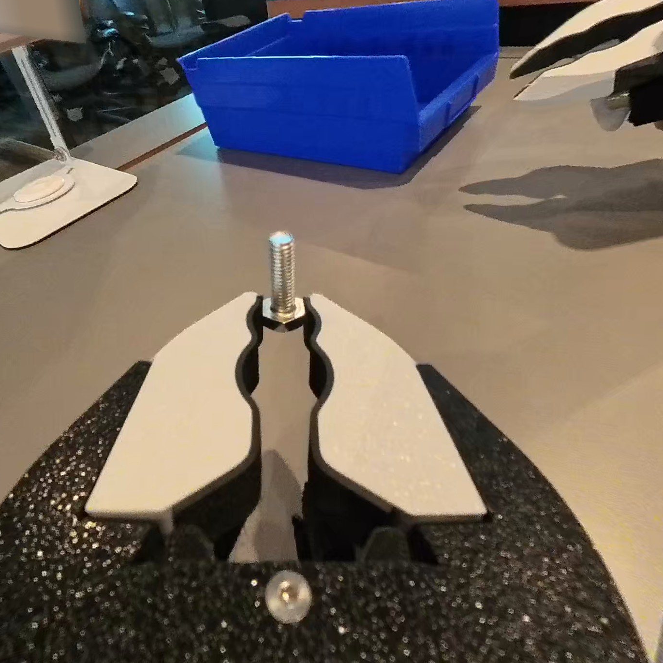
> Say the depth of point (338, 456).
7.4 centimetres
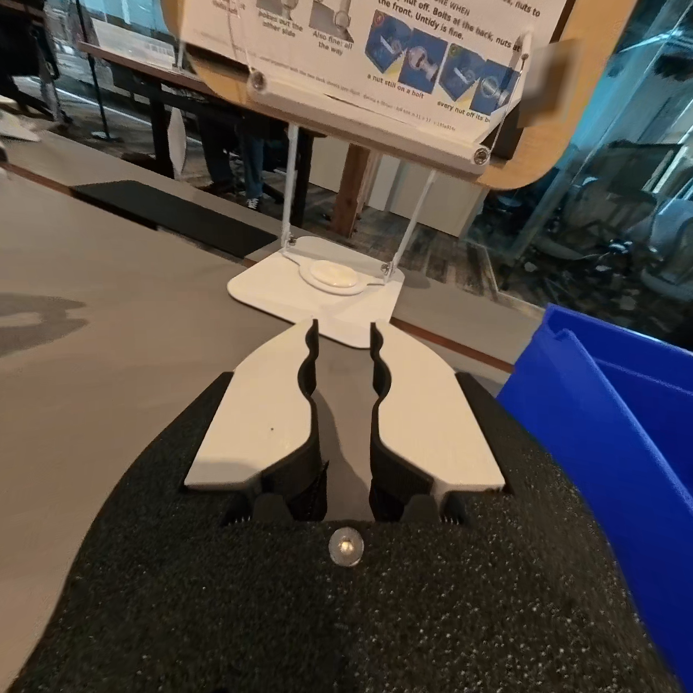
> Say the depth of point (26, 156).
41.5 centimetres
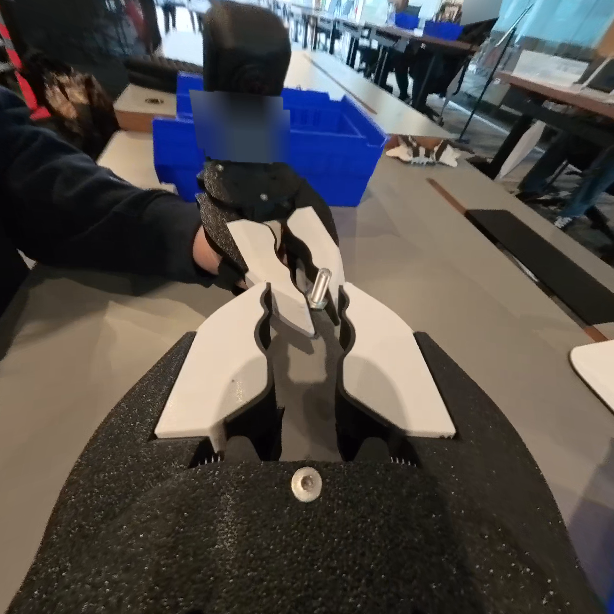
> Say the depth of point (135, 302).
24.2 centimetres
